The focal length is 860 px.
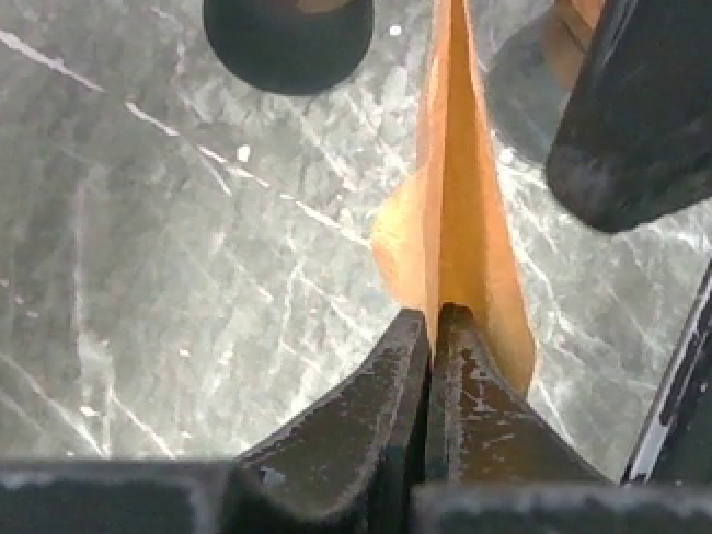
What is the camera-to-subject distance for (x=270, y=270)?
44.2cm

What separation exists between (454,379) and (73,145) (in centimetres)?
37.6

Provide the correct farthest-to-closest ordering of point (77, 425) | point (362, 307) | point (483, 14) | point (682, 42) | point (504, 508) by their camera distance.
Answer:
point (483, 14), point (362, 307), point (77, 425), point (682, 42), point (504, 508)

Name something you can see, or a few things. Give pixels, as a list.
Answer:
- coffee filter (461, 128)

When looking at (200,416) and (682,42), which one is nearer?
(682,42)

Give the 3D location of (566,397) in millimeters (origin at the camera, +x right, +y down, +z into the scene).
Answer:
(111, 69, 446)

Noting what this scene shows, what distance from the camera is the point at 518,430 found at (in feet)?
0.292

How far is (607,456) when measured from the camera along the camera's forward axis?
0.442 m

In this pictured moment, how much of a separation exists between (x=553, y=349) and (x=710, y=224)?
127 mm

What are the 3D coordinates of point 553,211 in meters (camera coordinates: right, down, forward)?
(0.110, -0.031, 0.468)

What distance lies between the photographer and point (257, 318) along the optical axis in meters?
0.436

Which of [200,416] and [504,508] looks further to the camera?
[200,416]

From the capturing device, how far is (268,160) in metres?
0.455

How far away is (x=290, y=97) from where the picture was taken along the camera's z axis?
0.464 metres

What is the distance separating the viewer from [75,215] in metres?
0.436

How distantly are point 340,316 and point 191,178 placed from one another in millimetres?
103

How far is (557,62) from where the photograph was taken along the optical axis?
15.86 inches

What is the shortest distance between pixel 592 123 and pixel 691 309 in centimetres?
41.3
